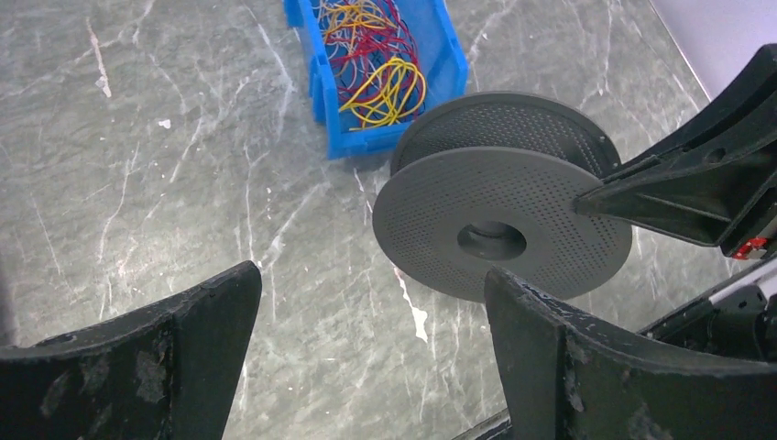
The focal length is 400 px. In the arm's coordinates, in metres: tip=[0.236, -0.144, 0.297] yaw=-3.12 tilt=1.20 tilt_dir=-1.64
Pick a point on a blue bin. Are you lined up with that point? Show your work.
Blue bin: at (432, 54)
Where the gripper would land if lowered straight down: (320, 317)
Error right in the picture ≈ 0.103 m
Error up in the picture ≈ 0.290 m
Picture right, in the arm's axes = (cos(yaw), sin(yaw)) = (cos(-3.12), sin(-3.12)) = (-1.000, -0.022)
Picture up, in the arm's axes = (-sin(yaw), cos(yaw)) = (0.022, -1.000)
Move = error right · picture right + error up · picture up = 0.103 · (-1.000, -0.022) + 0.290 · (0.022, -1.000) = (-0.097, -0.292) m
Goal = tip + move = (0.236, -0.144) + (-0.097, -0.292) = (0.139, -0.436) m
Length of the move = √((-0.097)² + (-0.292)²) = 0.308 m
Lined up (within 0.02 m)? 0.308 ≥ 0.02, so no
